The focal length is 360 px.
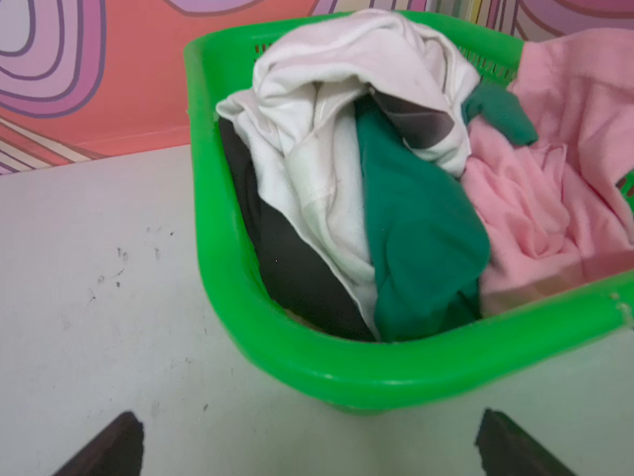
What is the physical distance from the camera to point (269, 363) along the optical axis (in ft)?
0.34

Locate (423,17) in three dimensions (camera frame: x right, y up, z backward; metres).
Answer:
(0.112, 0.218, -0.377)

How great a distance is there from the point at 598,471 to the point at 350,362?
0.15 metres

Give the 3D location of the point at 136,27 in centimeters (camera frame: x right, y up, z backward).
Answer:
(-18.2, 19.9, -35.0)

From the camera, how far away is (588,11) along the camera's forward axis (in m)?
0.28

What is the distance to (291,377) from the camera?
0.327ft

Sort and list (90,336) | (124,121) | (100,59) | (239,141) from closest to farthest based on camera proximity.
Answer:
(239,141) → (90,336) → (100,59) → (124,121)

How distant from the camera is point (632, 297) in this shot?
0.357 ft

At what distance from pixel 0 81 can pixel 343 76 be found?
0.39m

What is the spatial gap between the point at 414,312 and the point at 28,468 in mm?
189

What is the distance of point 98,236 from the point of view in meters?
0.28

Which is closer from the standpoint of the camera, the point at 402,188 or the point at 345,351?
the point at 345,351

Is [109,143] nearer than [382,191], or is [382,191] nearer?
[382,191]

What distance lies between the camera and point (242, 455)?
0.17m

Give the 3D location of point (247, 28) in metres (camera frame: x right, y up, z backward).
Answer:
(-0.071, 0.199, -0.356)

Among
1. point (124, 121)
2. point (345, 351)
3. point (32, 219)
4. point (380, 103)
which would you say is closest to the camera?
point (345, 351)

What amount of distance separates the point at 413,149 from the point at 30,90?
39.6 cm

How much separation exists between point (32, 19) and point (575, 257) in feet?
1.54

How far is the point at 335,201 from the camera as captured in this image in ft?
0.52

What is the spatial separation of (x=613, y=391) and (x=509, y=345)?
139mm

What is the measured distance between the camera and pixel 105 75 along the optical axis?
0.37 metres

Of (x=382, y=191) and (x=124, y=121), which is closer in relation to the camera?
(x=382, y=191)

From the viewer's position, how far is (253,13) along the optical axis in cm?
37.2
